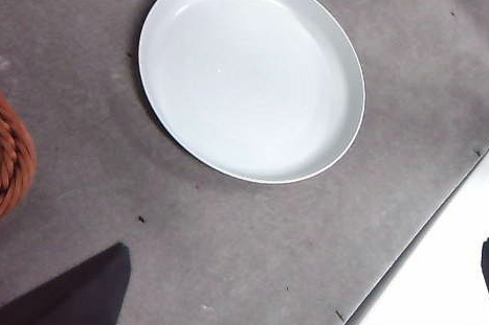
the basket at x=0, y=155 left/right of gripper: left
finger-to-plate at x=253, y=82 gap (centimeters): 27.9
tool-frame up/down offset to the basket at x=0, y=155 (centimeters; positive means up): -2.1
